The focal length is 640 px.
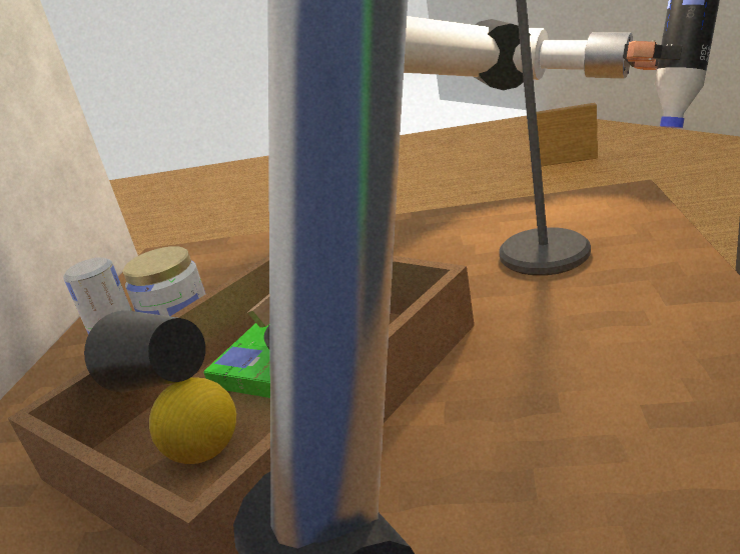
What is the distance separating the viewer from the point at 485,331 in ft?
2.274

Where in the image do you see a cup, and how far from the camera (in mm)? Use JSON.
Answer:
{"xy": [142, 350], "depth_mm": 543}

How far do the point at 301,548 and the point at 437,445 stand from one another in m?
0.276

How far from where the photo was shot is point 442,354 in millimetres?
659

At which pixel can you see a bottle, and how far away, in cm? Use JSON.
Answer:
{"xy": [694, 41], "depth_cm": 83.1}

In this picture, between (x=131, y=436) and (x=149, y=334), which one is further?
(x=131, y=436)

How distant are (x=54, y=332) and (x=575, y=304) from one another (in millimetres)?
703

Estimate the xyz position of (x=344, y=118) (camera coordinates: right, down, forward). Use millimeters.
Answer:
(-9, -57, 228)

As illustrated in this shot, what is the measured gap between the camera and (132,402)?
660 millimetres

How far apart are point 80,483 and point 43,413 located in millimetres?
93

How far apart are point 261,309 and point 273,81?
45.7cm

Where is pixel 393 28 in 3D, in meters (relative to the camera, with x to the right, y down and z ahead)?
(0.008, -0.089, 0.227)

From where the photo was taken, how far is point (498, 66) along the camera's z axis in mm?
948

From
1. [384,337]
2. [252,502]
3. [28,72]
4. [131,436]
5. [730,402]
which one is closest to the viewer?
[384,337]

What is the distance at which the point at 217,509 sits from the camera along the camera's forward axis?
439 millimetres

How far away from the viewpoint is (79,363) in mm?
798

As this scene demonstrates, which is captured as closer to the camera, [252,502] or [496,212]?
[252,502]

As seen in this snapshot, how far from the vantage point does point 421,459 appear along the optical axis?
53.8cm

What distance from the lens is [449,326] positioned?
0.662m
